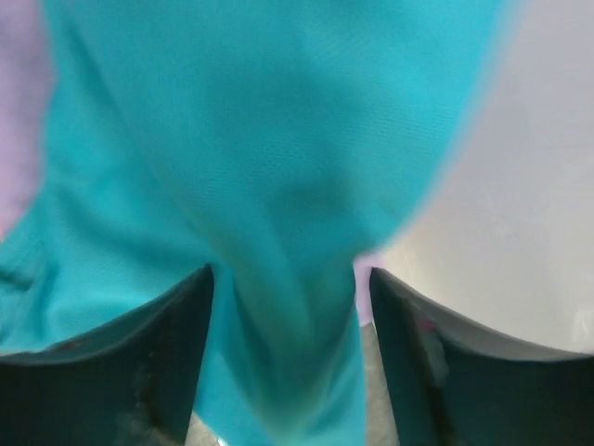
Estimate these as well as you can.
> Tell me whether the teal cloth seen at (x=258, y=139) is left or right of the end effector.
left
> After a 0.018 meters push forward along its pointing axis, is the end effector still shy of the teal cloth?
Yep
